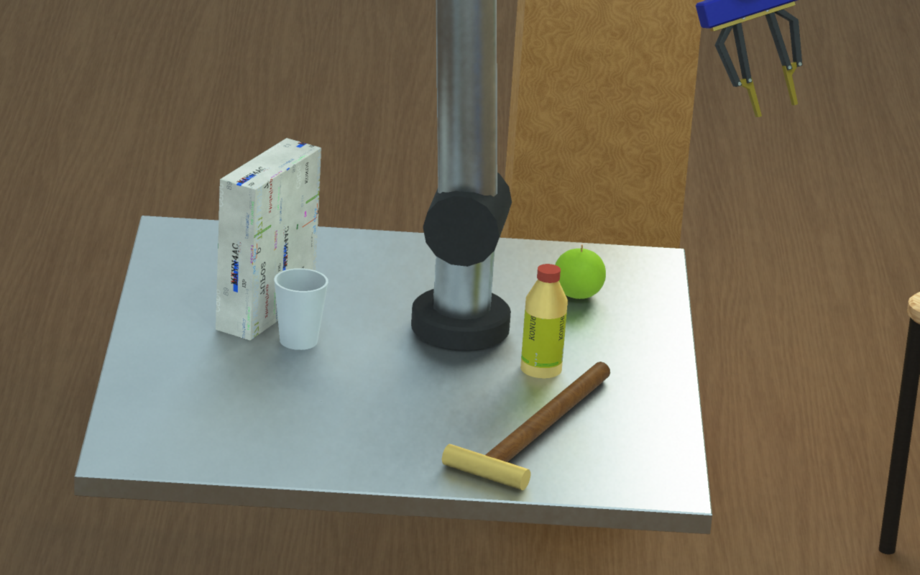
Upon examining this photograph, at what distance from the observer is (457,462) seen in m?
3.94

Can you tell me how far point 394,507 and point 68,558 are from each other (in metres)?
1.38

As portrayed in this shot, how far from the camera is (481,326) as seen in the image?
4232 millimetres

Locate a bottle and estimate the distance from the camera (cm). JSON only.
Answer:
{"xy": [544, 325], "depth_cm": 415.2}

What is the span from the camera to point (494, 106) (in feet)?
13.59

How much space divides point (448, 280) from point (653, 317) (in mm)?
314

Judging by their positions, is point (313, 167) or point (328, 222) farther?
point (328, 222)

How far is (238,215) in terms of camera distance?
4.16 meters

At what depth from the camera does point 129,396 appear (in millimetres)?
4074

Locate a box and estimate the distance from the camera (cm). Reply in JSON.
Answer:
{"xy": [264, 233], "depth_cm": 418.9}

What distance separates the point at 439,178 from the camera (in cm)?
418.8

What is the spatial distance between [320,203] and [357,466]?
2522 millimetres

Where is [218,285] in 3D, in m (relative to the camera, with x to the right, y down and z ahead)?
(-0.317, -0.002, 4.223)

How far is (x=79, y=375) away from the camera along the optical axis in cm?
571.8

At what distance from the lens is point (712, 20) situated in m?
4.03

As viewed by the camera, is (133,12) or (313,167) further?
(133,12)

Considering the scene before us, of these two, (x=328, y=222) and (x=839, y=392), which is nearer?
(x=839, y=392)

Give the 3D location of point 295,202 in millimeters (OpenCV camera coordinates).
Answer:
(-218, -112, 4242)

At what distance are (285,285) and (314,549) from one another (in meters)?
1.09
